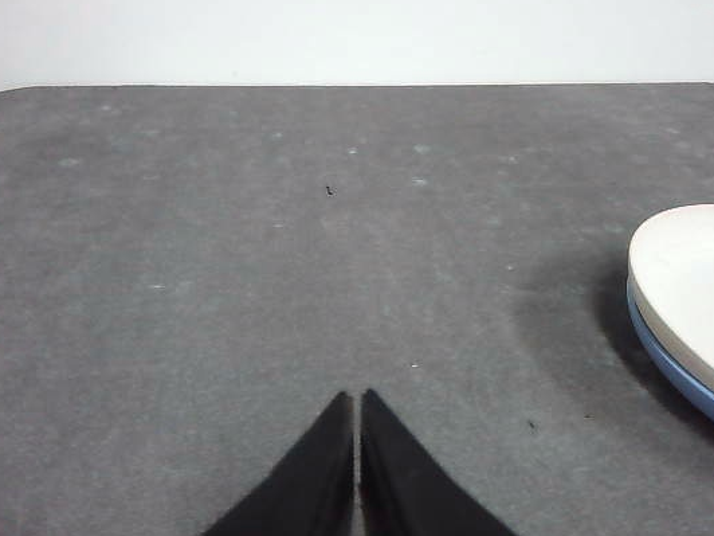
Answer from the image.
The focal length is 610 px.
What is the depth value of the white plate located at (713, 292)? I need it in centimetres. 36.5 cm.
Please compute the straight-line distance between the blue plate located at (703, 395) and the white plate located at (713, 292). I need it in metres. 0.120 m.
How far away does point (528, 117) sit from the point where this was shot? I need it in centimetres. 64.3 cm.
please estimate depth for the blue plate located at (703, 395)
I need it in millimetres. 270 mm.
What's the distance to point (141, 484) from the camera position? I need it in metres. 0.253 m.
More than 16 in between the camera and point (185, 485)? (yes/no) No.
